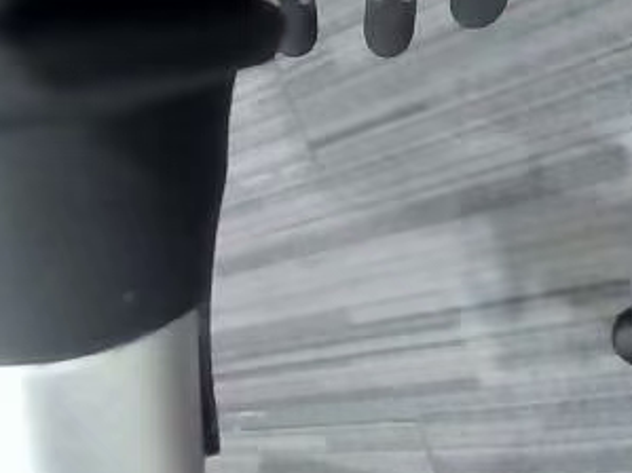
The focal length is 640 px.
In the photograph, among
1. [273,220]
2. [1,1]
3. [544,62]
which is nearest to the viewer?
[1,1]

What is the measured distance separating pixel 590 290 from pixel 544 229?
0.067m

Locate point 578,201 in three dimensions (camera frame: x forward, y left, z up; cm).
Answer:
(55.7, -22.8, 3.2)

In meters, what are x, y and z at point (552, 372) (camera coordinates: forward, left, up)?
(0.616, -0.224, -0.127)

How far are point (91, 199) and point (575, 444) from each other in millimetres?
662

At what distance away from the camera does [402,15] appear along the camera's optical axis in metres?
0.181

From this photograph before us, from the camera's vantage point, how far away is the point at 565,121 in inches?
21.33

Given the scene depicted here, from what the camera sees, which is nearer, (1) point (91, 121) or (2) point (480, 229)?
(1) point (91, 121)

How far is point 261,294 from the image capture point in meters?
0.751

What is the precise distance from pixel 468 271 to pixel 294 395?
0.276 metres

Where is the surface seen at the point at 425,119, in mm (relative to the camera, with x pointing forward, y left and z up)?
(599, -104, 113)

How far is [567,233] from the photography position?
0.571 meters

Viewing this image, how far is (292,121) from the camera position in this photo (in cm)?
66.4

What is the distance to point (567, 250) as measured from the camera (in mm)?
575

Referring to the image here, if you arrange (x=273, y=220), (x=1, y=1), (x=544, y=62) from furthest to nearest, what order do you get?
(x=273, y=220) → (x=544, y=62) → (x=1, y=1)

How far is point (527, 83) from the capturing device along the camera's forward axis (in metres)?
0.546

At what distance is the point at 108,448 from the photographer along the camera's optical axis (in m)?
0.064

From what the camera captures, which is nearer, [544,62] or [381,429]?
[544,62]

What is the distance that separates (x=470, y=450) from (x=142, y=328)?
0.681 meters

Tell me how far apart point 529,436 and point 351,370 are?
7.62 inches

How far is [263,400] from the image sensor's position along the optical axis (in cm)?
79.6

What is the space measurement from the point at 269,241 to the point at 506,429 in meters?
0.315

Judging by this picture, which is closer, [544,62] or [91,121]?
[91,121]
